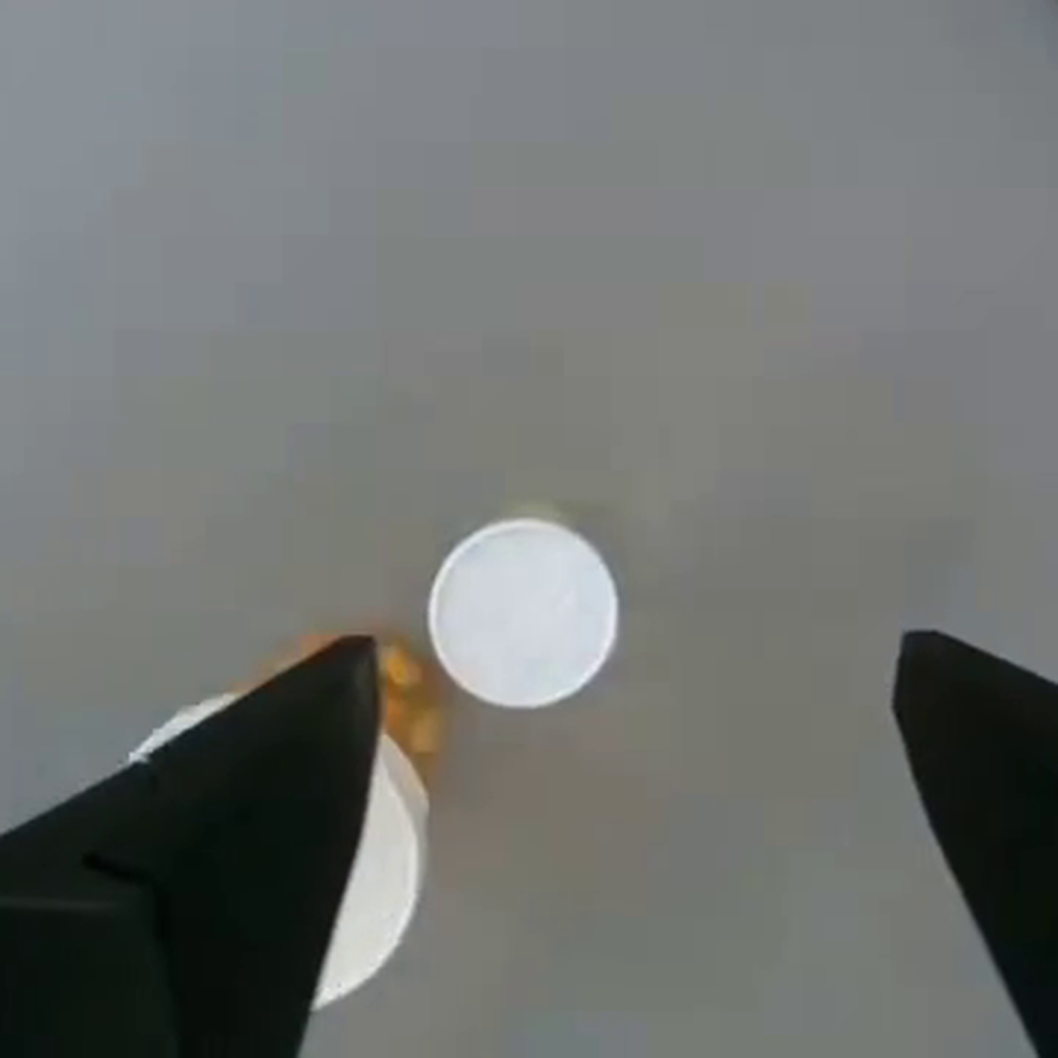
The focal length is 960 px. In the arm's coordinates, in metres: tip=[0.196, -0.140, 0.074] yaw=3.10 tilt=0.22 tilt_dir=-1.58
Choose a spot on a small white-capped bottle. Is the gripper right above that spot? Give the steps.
Small white-capped bottle: at (527, 615)
Spot straight below the gripper: (627, 561)
Offset right in the picture ≈ -0.017 m
Offset up in the picture ≈ 0.003 m
Picture right, in the arm's axes = (cos(yaw), sin(yaw)) = (cos(3.10), sin(3.10)) = (-0.999, 0.042)
Picture up, in the arm's axes = (-sin(yaw), cos(yaw)) = (-0.042, -0.999)
Move = offset right × picture right + offset up × picture up = -0.017 × (-0.999, 0.042) + 0.003 × (-0.042, -0.999) = (0.017, -0.004) m
New position = tip + move = (0.196, -0.140) + (0.017, -0.004) = (0.213, -0.144) m
Distance to move = √(0.017² + (-0.004)²) = 0.017 m
Lined up (within 0.02 m)? 0.017 < 0.02, so yes
